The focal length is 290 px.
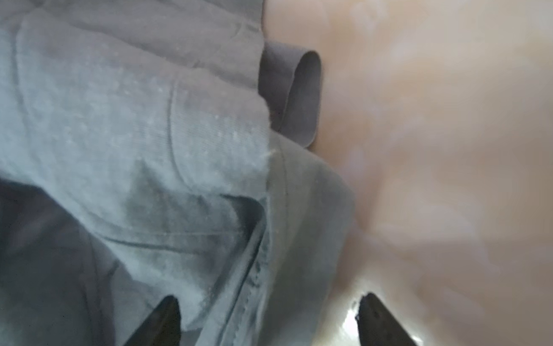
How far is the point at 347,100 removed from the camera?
12.1 centimetres

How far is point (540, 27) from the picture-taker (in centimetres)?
8.5

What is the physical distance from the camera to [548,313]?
8.7 centimetres

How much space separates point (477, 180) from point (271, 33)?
0.363ft

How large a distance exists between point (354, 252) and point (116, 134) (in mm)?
97

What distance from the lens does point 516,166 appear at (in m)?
0.089

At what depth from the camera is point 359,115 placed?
0.119 meters

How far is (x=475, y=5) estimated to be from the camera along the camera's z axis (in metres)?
0.094

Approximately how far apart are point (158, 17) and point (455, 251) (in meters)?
0.135

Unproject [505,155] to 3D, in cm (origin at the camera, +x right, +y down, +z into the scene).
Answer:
(7.1, -0.5, 9.1)

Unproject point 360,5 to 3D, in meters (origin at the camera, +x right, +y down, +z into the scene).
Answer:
(0.035, -0.067, 0.117)

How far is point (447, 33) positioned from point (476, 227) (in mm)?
62

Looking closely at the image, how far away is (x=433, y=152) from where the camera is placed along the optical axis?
0.103 metres

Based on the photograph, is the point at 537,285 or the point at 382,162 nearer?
the point at 537,285

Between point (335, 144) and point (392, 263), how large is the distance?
0.161 feet

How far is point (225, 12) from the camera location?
13.2cm

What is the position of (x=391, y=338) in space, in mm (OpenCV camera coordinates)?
(29, 39, 76)

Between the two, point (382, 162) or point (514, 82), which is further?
point (382, 162)

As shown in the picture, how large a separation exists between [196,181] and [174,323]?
4.4 cm

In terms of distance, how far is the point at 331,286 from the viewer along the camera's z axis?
0.128 meters

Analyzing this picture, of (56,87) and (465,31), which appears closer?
(56,87)
